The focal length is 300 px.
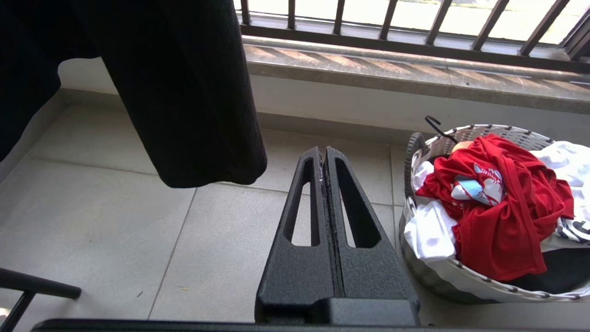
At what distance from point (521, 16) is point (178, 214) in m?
1.05

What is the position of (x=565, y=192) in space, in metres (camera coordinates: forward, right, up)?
(0.523, 0.474, -0.042)

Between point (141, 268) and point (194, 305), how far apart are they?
16.9 cm

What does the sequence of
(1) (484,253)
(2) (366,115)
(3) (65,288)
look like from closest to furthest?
1. (1) (484,253)
2. (3) (65,288)
3. (2) (366,115)

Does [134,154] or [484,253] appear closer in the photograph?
[484,253]

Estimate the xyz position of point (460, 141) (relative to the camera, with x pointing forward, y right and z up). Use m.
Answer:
(0.641, 0.355, 0.058)

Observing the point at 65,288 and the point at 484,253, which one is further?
the point at 65,288

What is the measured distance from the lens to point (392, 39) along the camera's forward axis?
80.7 cm

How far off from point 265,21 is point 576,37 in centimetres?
83.0

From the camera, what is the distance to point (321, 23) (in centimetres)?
82.9

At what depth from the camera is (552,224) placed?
0.46m

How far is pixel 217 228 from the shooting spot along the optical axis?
83.3 centimetres

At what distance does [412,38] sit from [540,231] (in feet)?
1.88

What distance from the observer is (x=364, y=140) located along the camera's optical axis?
40.37 inches

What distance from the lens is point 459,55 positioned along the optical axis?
2.651 ft

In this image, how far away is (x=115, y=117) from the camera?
1025mm

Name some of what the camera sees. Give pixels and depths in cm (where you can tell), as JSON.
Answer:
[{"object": "hanging black garment", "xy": [184, 92]}, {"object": "grey tiled floor", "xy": [115, 230], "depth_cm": 81.5}]

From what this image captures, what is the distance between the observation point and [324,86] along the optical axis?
2.800ft
